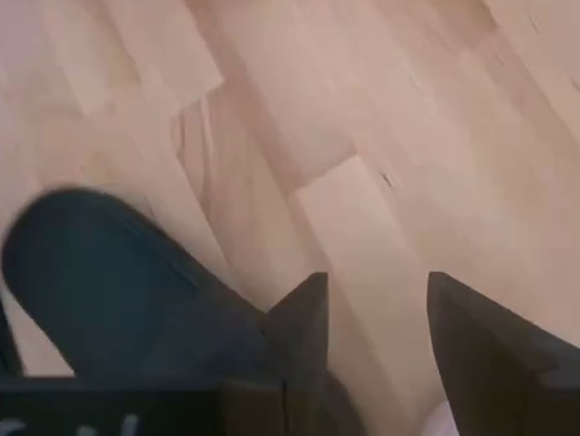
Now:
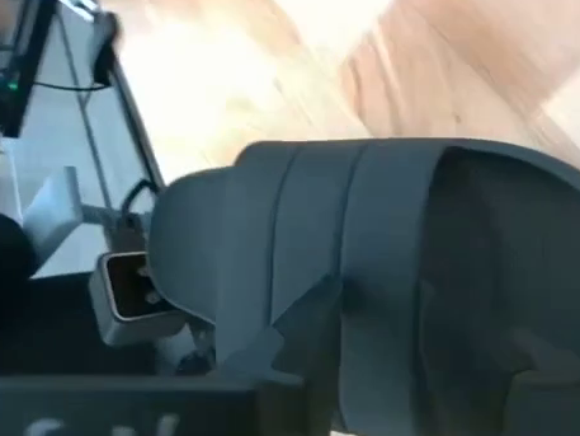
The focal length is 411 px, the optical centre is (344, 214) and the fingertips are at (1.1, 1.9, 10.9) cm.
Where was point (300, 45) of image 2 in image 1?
[139, 86]
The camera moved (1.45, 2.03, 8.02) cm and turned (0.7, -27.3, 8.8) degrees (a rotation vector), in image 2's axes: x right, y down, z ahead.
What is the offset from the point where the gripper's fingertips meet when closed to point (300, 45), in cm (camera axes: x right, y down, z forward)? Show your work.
Same point in image 1: (139, 86)
Lens distortion: small
With the camera's turn undone = (139, 86) rotated by (-0.7, 27.3, -8.8) degrees = (335, 121)
Shift in y = 121 - 45 = 76 px
Pixels from centre = 121 - 214 = -93 px
Depth = (focal length × move down - pixels from centre × move ahead) / shift = (411 × 2.03 - (-93) × 8.02) / 76 = (834.33 - (-745.86)) / 76 = 1580.19 / 76 = 20.8 cm
Right of the camera = (x - centre x) × depth / focal length = (300 - 344) × 20.8 / 411 = -2.2 cm
Down from the camera = (y - centre y) × depth / focal length = (45 - 214) × 20.8 / 411 = -8.6 cm
From the fingertips = (right, down, depth) - fingertips = (-2.2, -8.6, 20.8) - (1.1, 1.9, 10.9) = (-3.3, -10.5, 9.9) cm
Would closing now pinch that exact spot? no
